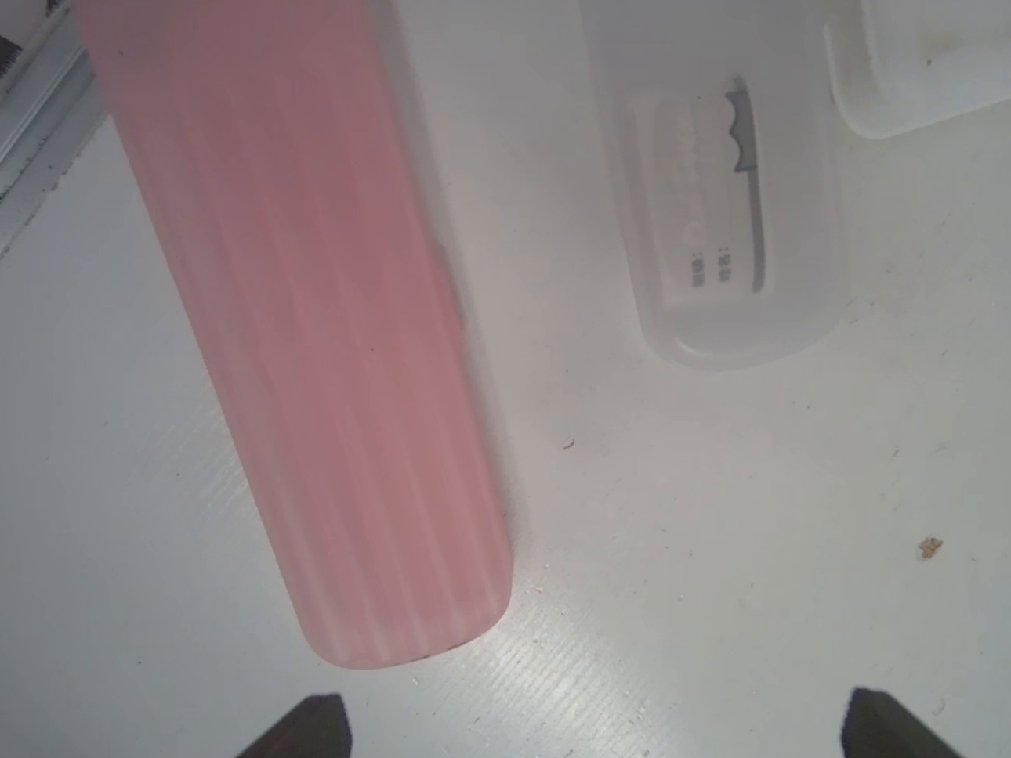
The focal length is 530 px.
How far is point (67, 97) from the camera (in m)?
0.18
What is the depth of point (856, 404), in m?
0.22
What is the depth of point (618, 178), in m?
0.20
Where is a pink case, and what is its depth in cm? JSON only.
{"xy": [219, 1], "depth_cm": 16.9}
